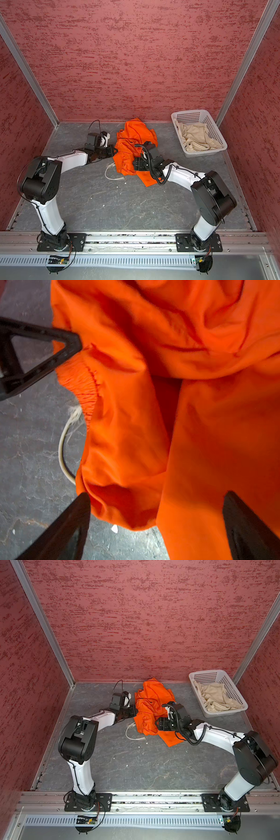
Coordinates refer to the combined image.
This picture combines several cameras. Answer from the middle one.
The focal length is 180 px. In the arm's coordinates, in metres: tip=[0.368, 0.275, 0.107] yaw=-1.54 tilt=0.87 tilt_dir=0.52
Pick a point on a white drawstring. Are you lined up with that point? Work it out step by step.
White drawstring: at (61, 452)
Where the gripper would land if it went straight down: (185, 487)
Error right in the picture ≈ -0.193 m
Error up in the picture ≈ 0.027 m
Picture right, in the arm's axes = (cos(yaw), sin(yaw)) = (cos(-1.54), sin(-1.54)) = (0.031, -1.000)
Picture up, in the arm's axes = (-sin(yaw), cos(yaw)) = (1.000, 0.031)
Move = error right × picture right + error up × picture up = -0.193 × (0.031, -1.000) + 0.027 × (1.000, 0.031) = (0.021, 0.194) m
Target = tip + move = (0.368, 0.275) + (0.021, 0.194) = (0.389, 0.469) m
Distance to move = √(0.021² + 0.194²) = 0.195 m
Lined up (within 0.02 m)? 0.195 ≥ 0.02, so no
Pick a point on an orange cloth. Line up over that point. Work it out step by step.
Orange cloth: at (245, 412)
Where the gripper would land if it went straight down: (185, 487)
Error right in the picture ≈ 0.049 m
Error up in the picture ≈ 0.055 m
Picture right, in the arm's axes = (cos(yaw), sin(yaw)) = (cos(-1.54), sin(-1.54)) = (0.031, -1.000)
Picture up, in the arm's axes = (-sin(yaw), cos(yaw)) = (1.000, 0.031)
Move = error right × picture right + error up × picture up = 0.049 × (0.031, -1.000) + 0.055 × (1.000, 0.031) = (0.057, -0.047) m
Target = tip + move = (0.368, 0.275) + (0.057, -0.047) = (0.425, 0.228) m
Distance to move = √(0.057² + (-0.047)²) = 0.074 m
Lined up before the move (within 0.02 m)? 0.074 ≥ 0.02, so no
